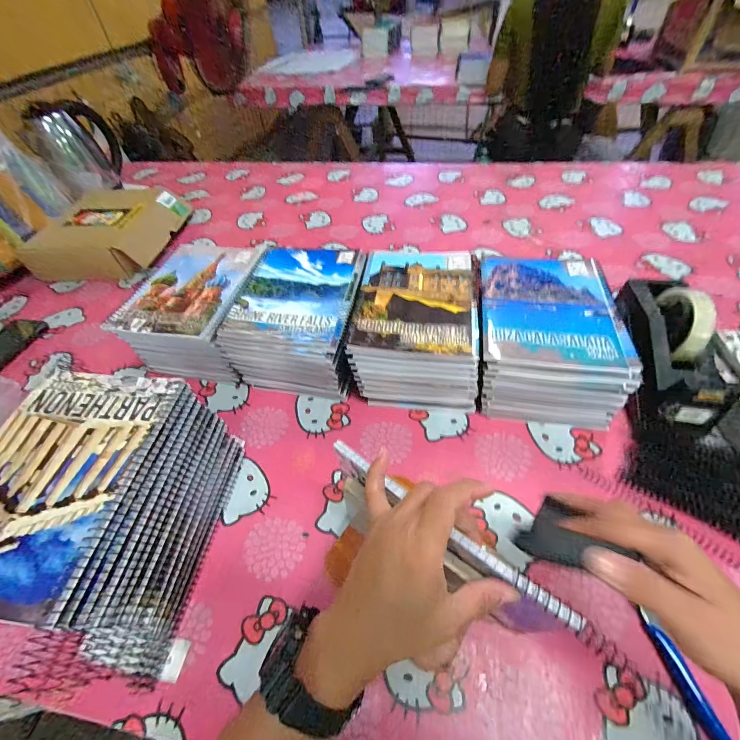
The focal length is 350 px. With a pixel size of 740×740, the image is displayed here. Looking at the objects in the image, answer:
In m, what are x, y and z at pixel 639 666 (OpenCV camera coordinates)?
(0.236, 0.259, 0.302)

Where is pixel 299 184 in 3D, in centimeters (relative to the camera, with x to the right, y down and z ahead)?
(-19.7, -52.0, 96.6)

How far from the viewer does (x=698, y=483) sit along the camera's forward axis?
400 mm

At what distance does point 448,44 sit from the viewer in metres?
1.949

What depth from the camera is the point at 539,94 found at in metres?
1.336

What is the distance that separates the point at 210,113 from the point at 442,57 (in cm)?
136.2

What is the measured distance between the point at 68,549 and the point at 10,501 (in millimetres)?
78

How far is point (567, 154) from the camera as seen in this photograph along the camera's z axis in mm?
1441

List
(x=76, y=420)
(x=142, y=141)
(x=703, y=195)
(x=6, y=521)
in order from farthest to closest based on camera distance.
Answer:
(x=142, y=141)
(x=703, y=195)
(x=76, y=420)
(x=6, y=521)

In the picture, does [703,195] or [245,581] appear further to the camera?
[703,195]

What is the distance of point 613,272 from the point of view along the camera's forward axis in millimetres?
644

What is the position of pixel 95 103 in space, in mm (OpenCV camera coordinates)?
(-951, -923, 1195)

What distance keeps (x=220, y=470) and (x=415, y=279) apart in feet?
1.134

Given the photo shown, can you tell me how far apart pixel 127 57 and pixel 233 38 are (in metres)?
0.447

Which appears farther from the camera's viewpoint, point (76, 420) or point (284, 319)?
point (284, 319)

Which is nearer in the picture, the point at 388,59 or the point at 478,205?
the point at 478,205

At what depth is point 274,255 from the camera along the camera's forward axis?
1.748 feet

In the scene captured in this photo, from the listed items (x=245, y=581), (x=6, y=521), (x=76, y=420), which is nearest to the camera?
(x=6, y=521)

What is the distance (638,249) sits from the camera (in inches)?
27.22

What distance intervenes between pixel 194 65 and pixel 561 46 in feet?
4.765

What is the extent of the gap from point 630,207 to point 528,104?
902 mm

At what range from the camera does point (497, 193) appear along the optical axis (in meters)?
0.863

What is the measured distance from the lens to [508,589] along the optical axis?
0.227 metres
